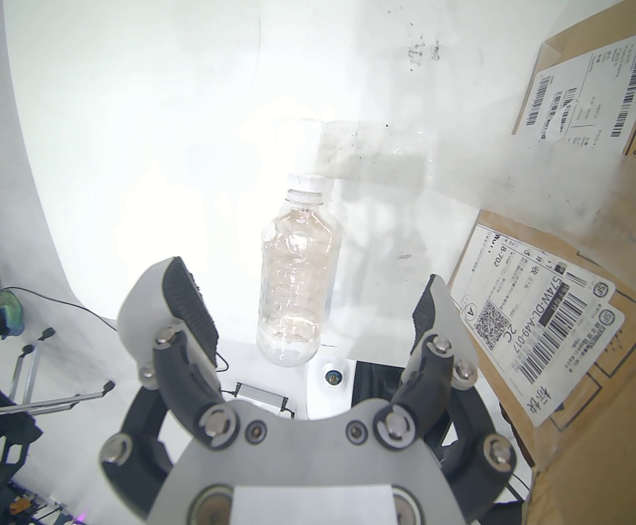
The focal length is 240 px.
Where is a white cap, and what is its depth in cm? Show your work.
Pixel: (308, 183)
Endpoints: (288, 180), (324, 184)
Apparent size = sqrt((324 - 288)^2 + (184 - 180)^2) = 36 px
Real size ≈ 2.9 cm
Depth = focal length * real size / apparent size = 240 * 2.9 / 36 = 19.3 cm
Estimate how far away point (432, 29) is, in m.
0.161
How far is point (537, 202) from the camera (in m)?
0.149
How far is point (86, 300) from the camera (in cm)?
32.1
